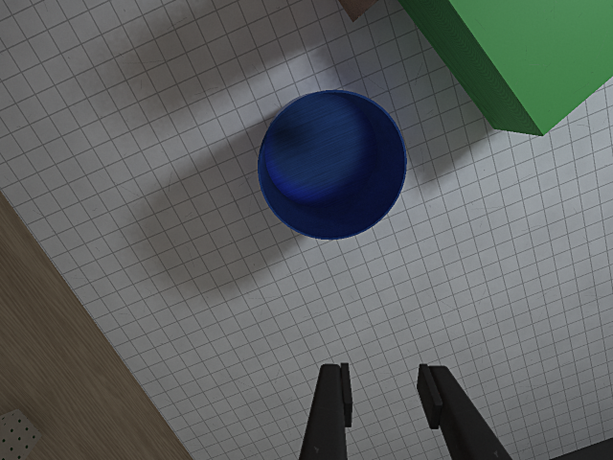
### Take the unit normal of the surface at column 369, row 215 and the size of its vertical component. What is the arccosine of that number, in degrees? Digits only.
90

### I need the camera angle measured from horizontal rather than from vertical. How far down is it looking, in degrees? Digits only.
70

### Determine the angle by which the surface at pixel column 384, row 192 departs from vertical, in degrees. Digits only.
0

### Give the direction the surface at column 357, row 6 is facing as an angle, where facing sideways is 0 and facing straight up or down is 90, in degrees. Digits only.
0

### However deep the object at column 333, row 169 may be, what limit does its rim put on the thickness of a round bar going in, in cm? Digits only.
12

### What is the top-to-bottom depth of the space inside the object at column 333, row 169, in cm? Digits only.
10

